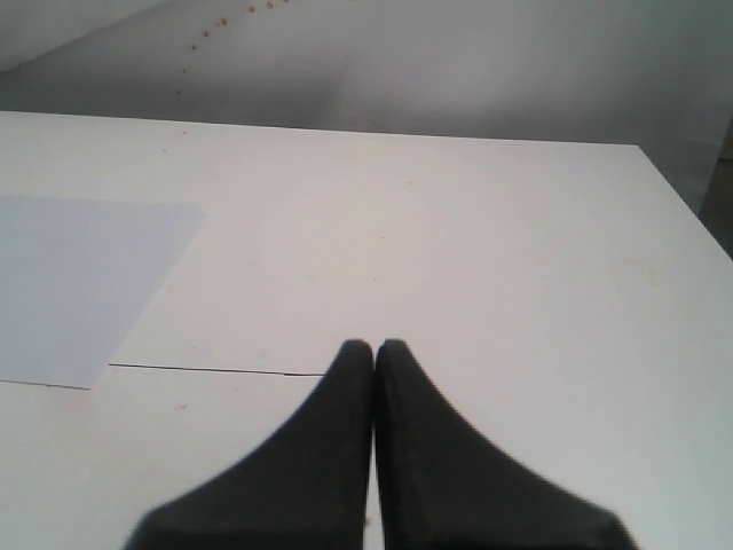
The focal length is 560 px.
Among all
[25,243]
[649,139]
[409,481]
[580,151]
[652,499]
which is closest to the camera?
[409,481]

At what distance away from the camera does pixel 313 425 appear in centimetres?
8.0

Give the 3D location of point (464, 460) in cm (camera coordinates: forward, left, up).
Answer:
(7.1, -1.2, -2.6)

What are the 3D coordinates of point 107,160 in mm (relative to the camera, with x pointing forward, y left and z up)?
(582, 264, 93)

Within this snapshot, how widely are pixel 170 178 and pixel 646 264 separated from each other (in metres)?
0.438

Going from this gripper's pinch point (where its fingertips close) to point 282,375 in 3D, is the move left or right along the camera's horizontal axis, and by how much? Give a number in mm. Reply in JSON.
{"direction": "left", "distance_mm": 53}

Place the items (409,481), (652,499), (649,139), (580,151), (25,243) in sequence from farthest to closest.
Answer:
(649,139) > (580,151) > (25,243) > (652,499) > (409,481)

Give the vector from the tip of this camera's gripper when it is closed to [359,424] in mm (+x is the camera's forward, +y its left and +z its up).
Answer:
(-39, 2, 9)

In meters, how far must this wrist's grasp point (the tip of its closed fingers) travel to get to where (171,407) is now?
0.241

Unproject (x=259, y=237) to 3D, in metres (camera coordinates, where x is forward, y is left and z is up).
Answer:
(0.474, 0.089, 0.012)

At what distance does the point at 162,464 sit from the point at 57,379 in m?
0.096

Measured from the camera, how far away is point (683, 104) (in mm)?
680

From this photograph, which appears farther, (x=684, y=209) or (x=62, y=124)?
(x=62, y=124)

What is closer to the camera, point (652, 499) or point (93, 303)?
point (652, 499)

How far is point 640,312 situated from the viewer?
1.349ft

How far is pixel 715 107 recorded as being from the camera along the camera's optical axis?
679 mm

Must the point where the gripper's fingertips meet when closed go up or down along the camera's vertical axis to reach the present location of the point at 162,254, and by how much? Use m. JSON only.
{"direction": "up", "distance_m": 0.031}

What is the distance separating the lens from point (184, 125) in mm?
665

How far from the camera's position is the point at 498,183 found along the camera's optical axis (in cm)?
57.0

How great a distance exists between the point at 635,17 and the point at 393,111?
28.7 centimetres

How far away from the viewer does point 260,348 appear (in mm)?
367

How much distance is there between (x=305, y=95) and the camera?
2.340 ft

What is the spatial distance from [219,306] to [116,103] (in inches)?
18.54

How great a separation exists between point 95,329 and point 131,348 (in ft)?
0.111

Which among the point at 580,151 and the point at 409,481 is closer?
the point at 409,481

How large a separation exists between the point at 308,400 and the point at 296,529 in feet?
0.124

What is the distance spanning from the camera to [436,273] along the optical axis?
0.441 metres
